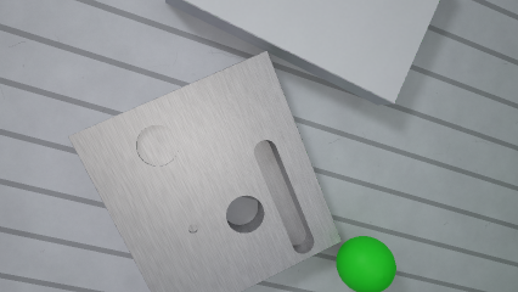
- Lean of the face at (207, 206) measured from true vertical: 90°
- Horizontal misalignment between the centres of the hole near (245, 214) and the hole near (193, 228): 2 in
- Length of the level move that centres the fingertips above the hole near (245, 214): 2 in
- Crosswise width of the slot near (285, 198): 1 in
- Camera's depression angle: 76°
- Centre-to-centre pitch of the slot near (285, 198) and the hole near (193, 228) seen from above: 4 in
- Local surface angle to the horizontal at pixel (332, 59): 0°
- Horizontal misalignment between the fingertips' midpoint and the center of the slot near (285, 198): 3 in
